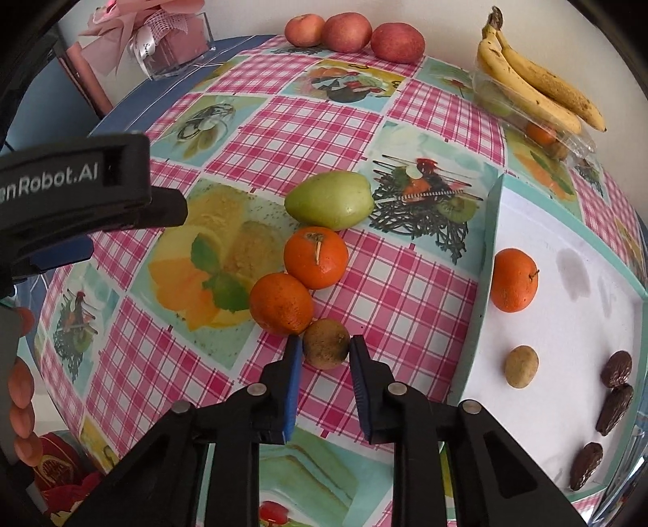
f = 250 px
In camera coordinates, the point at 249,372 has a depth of 14 centimeters.
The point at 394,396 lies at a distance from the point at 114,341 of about 21 centimeters.
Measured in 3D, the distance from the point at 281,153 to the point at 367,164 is 7 centimeters.
